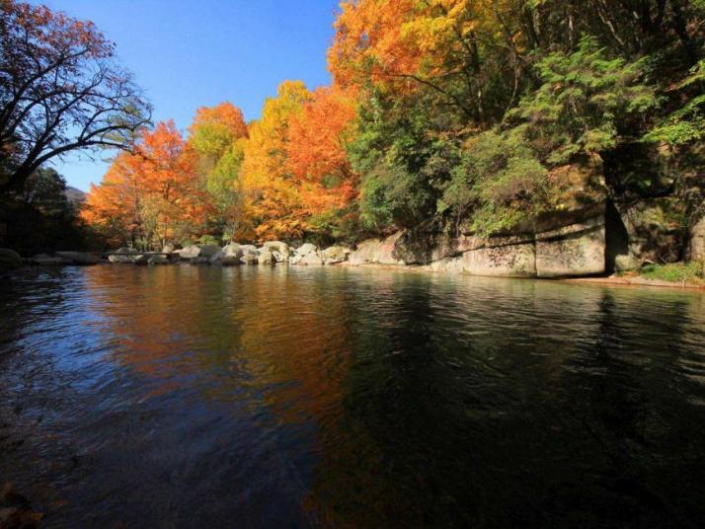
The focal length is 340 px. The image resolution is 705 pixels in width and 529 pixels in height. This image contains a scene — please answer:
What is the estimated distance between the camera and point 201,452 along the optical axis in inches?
98.7

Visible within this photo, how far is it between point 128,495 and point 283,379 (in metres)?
1.93

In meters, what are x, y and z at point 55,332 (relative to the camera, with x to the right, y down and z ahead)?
(-5.03, 1.15, 5.73)

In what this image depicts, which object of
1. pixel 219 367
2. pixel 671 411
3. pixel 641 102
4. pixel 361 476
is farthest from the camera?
pixel 641 102

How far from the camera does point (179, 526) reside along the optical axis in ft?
6.05

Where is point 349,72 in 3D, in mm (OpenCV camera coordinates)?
(-197, -10937, 19250)

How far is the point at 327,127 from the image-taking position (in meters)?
22.9

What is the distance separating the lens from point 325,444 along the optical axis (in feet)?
8.66

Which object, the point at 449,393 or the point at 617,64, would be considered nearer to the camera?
the point at 449,393

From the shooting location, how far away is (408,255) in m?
21.4

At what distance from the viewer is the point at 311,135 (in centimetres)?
2350

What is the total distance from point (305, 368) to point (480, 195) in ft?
44.1

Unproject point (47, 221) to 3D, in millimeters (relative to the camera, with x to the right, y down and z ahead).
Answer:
(-22767, -3210, 25266)

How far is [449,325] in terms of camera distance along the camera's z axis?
6.44 meters

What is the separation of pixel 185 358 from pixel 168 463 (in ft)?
7.67

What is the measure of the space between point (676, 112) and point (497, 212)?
657 centimetres

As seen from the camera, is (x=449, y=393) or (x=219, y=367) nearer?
(x=449, y=393)

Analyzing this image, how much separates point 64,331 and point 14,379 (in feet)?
7.79

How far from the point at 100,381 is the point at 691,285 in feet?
52.2

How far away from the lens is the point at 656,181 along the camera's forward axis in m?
13.4

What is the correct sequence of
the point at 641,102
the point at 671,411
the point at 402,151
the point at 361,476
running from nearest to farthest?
the point at 361,476
the point at 671,411
the point at 641,102
the point at 402,151

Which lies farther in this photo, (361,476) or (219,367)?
(219,367)

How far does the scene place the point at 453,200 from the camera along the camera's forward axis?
1650 cm
